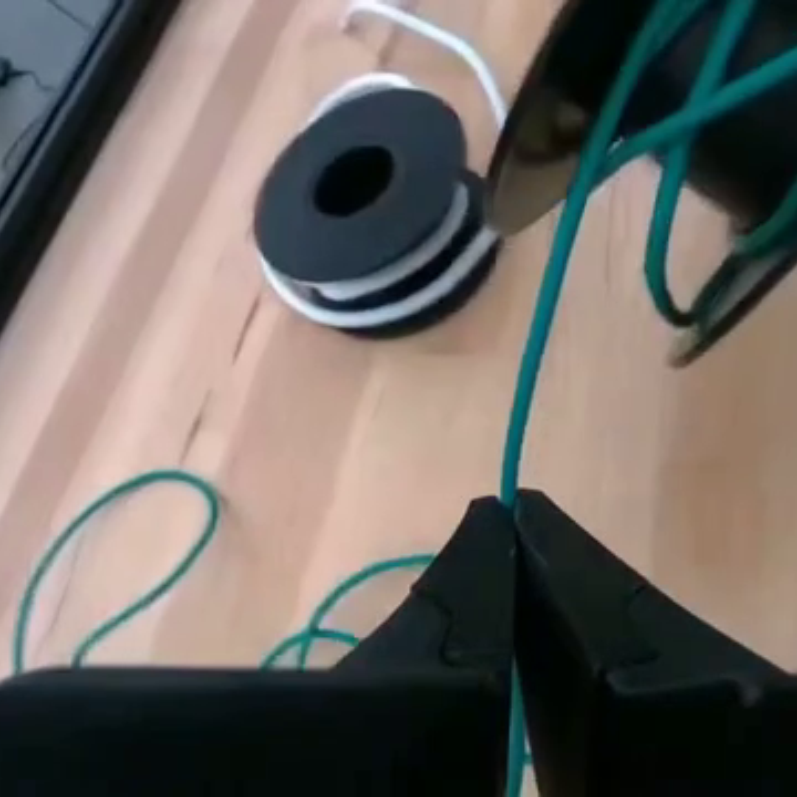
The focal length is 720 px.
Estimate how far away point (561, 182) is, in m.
0.105
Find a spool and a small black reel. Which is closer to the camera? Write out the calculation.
Spool: at (377, 240), depth ≈ 19.1 cm
Small black reel: at (789, 114), depth ≈ 8.5 cm
Compare the depths: 8.5 < 19.1
Answer: small black reel
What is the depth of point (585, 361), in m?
0.189
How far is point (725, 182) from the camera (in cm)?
9.4
